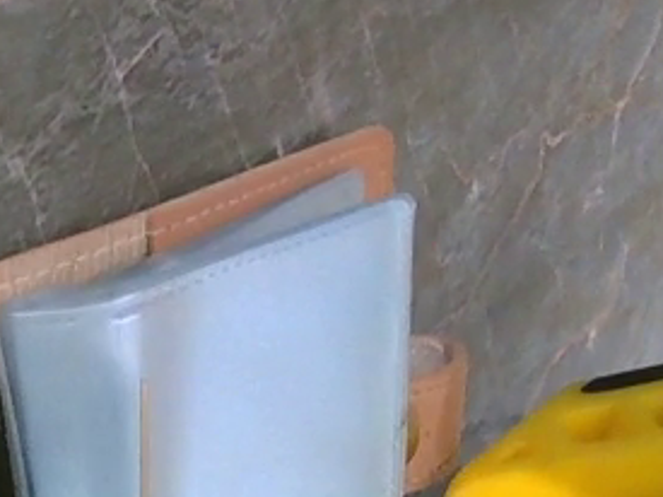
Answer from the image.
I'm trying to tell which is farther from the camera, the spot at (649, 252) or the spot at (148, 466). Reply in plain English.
From the camera's viewpoint, the farther of the spot at (649, 252) and the spot at (148, 466) is the spot at (649, 252).
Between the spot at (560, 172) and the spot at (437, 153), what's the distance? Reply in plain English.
A string stretched from the spot at (560, 172) to the spot at (437, 153) would measure 6.6 cm.
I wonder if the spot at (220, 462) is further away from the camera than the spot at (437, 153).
No.
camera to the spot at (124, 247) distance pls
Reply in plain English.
From the lens, the spot at (124, 247) is about 11.8 cm away.
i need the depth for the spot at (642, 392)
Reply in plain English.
The spot at (642, 392) sits 17.6 cm from the camera.
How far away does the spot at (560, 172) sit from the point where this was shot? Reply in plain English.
Measured from the camera, the spot at (560, 172) is 24.9 cm away.
